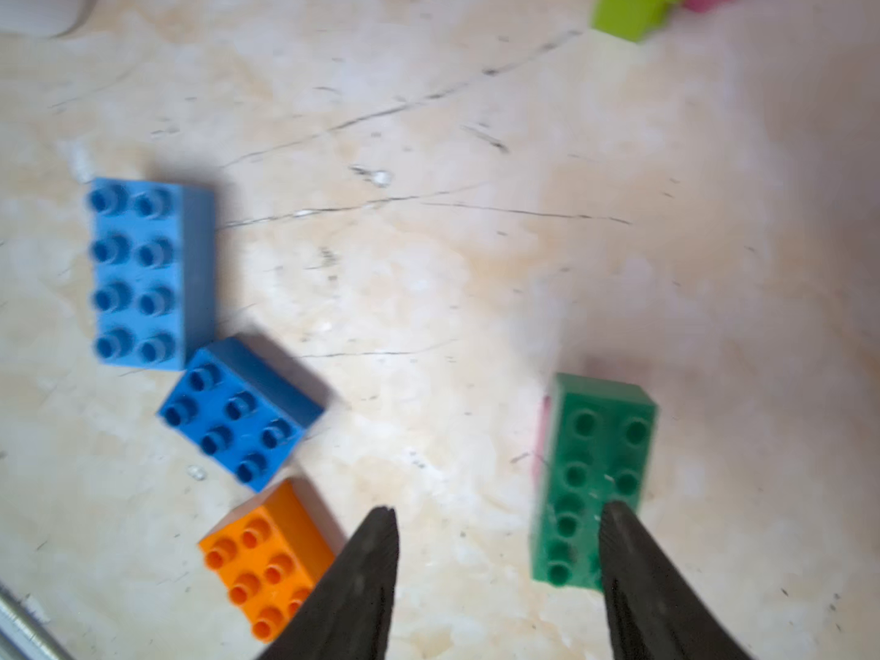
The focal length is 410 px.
Prompt: If you rotated the image a half turn, which side of the green block located at (594, 473) would the orange block located at (264, 568) be on, left or right?
Response: Right.

Prompt: Dragging the orange block located at (264, 568) to the right in the image: toward the centre or away from the centre?
Response: Toward the centre.

Prompt: Is the green block located at (594, 473) closer to the image's right edge than to its left edge?
Response: Yes.

